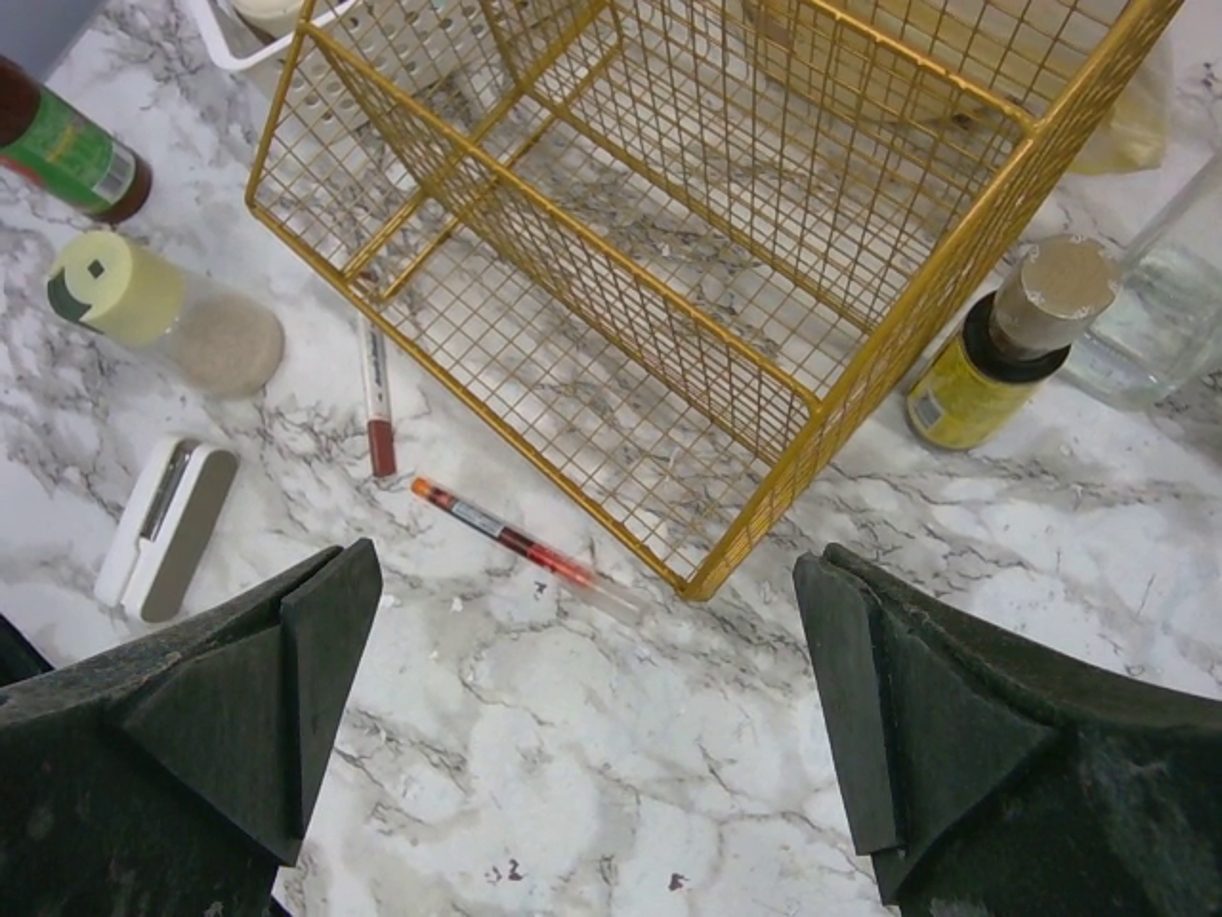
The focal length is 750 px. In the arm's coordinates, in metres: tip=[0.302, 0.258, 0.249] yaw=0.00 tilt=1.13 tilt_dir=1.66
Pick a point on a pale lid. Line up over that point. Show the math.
Pale lid: pixel (107, 285)
Spot straight below the gripper: (693, 617)
Gap right in the image ≈ -0.257 m
Gap up in the image ≈ 0.150 m
Image right, in the arm's axes = (cos(yaw), sin(yaw)) = (cos(0.00), sin(0.00)) = (1.000, 0.000)
Image up, in the arm's axes = (-sin(yaw), cos(yaw)) = (0.000, 1.000)
Move = gap right × image right + gap up × image up = -0.257 × (1.000, 0.000) + 0.150 × (0.000, 1.000) = (-0.257, 0.150) m
Target = tip + move = (0.302, 0.258) + (-0.257, 0.150) = (0.045, 0.408) m
Length of the move = √((-0.257)² + 0.150²) = 0.298 m
Lined up to begin with (within 0.02 m)? 0.298 ≥ 0.02, so no
